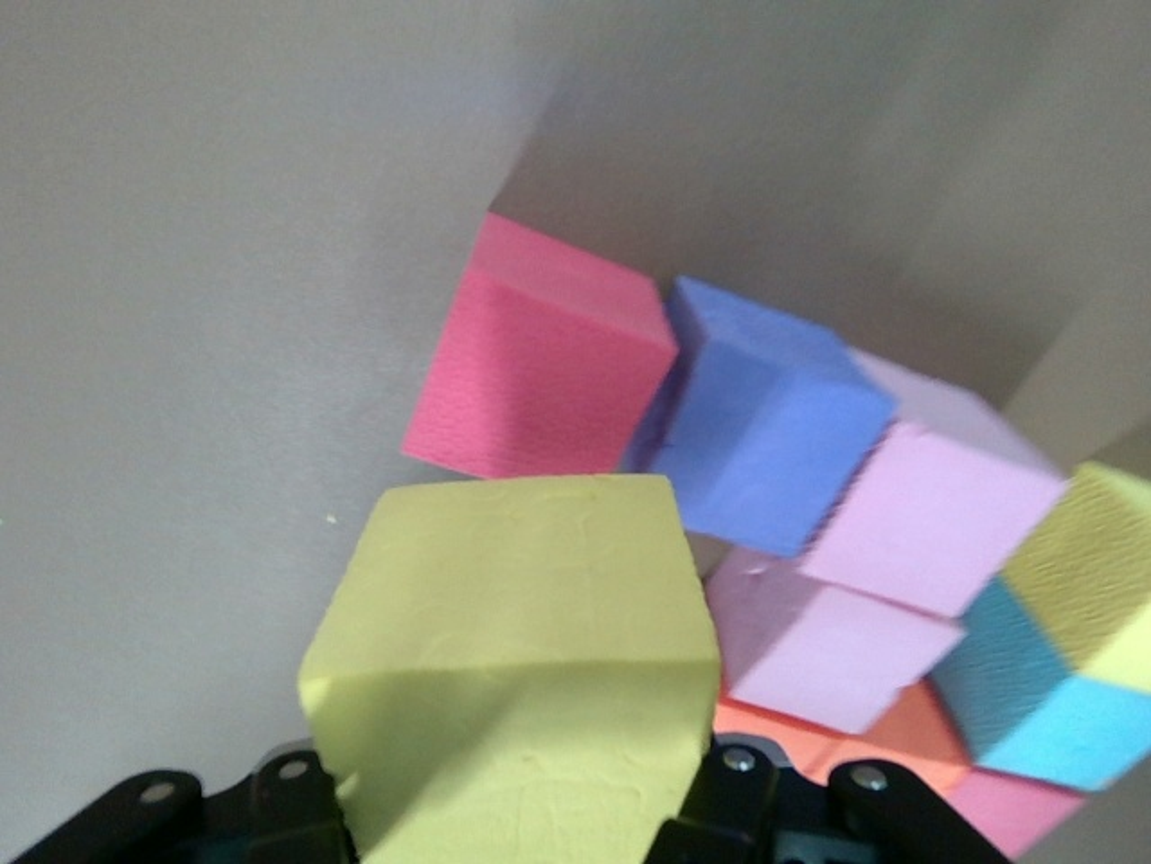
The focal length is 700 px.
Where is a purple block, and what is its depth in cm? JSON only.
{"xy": [820, 652], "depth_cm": 24.5}
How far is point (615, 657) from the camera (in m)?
0.101
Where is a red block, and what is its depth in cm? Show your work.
Pixel: (553, 359)
Endpoints: (442, 331), (647, 405)
Size in the image = √((647 − 442)² + (405 − 331)²) = 218 px
Actual size ≈ 5.8 cm
Distance = focal length × actual size / size in the image = 700 × 5.8 / 218 = 18.6 cm
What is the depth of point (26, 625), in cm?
30.8
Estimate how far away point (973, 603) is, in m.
0.313
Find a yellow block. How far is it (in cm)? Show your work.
Pixel: (509, 674)
Endpoints: (301, 669), (718, 669)
Size in the image = 718 − 301 = 417 px
Actual size ≈ 6.1 cm
Distance = focal length × actual size / size in the image = 700 × 6.1 / 417 = 10.2 cm
